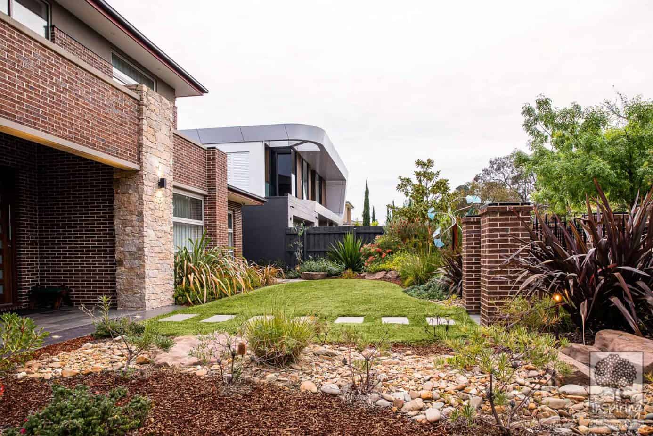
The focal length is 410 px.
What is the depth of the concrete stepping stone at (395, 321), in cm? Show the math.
Opposite edges: (381, 320), (408, 320)
Actual span ≈ 36.2 cm
Span in the image = 408 - 381 = 27 px
Distance = focal length · actual span / span in the image = 410 · 36.2 / 27 = 549.7 cm
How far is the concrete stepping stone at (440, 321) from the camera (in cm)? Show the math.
Opposite edges: (426, 321), (454, 321)
Actual span ≈ 36.6 cm
Span in the image = 454 - 426 = 28 px
Distance = focal length · actual span / span in the image = 410 · 36.6 / 28 = 535.9 cm
